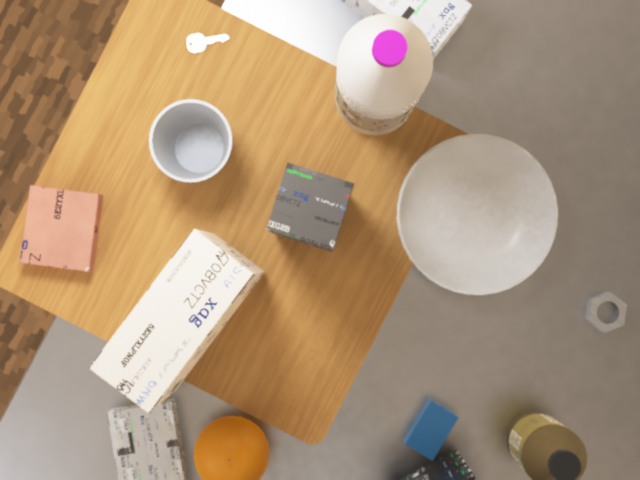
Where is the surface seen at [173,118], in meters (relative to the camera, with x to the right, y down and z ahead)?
(-0.155, -0.129, 1.297)

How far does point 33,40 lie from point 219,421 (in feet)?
3.341

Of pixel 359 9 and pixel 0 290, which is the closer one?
pixel 359 9

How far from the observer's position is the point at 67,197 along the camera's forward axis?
1.325 metres

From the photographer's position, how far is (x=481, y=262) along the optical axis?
134.3 cm

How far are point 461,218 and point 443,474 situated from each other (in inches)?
11.05

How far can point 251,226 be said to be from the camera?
1352 millimetres

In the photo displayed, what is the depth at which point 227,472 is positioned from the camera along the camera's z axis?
1.276 metres

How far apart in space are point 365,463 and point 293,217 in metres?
0.346

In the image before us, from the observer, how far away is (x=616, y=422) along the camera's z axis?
1.348 m

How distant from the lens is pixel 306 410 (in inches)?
53.09

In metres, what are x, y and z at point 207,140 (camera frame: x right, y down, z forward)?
(-0.124, -0.110, 1.349)

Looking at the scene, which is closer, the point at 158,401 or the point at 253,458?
the point at 158,401

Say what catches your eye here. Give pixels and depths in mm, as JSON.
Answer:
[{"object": "bottle", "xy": [546, 448], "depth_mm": 1209}, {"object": "block", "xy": [430, 429], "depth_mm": 1320}]

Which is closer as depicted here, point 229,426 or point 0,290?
point 229,426

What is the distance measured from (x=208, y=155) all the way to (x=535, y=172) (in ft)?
1.172

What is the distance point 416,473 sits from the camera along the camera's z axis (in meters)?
1.332

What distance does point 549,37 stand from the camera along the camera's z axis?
53.34 inches
